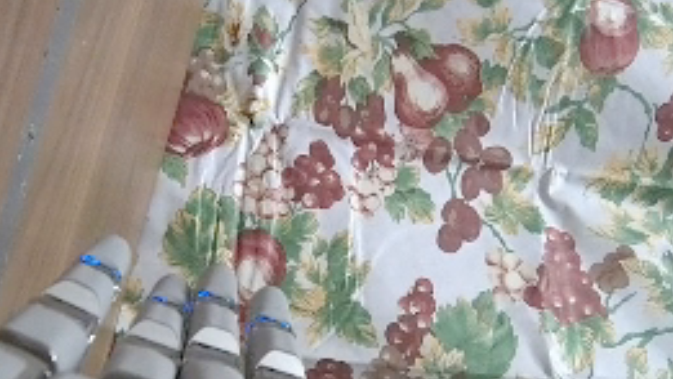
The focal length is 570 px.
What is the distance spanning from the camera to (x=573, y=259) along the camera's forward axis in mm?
550

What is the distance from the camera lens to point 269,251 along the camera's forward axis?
1.599ft

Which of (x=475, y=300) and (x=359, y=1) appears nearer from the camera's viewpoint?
(x=475, y=300)

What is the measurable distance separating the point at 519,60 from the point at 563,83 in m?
0.046

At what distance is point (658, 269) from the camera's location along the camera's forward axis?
0.550 meters

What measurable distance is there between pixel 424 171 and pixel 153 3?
0.280 m

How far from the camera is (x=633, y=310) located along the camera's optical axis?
0.534m

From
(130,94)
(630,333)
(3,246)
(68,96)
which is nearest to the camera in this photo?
(3,246)

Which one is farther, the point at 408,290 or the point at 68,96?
the point at 408,290

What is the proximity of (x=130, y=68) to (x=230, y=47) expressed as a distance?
189 millimetres

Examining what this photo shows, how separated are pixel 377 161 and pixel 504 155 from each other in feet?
0.405

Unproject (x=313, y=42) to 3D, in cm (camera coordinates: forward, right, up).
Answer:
(55.4, -2.3, 12.3)

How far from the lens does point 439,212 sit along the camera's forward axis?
0.541 m

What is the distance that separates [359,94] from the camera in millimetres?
554

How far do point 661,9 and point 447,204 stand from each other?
278 mm

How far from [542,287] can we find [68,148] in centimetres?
41.7

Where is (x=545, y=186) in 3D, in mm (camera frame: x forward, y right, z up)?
(569, 200, -1)

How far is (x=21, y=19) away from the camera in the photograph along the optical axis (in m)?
0.217

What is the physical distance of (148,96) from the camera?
1.357 ft

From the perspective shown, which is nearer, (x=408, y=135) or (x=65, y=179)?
(x=65, y=179)

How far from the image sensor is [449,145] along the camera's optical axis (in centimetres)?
55.7

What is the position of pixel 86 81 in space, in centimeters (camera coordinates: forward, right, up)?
(29.1, -12.7, 4.9)

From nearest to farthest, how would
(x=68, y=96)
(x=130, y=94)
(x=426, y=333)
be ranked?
(x=68, y=96)
(x=130, y=94)
(x=426, y=333)
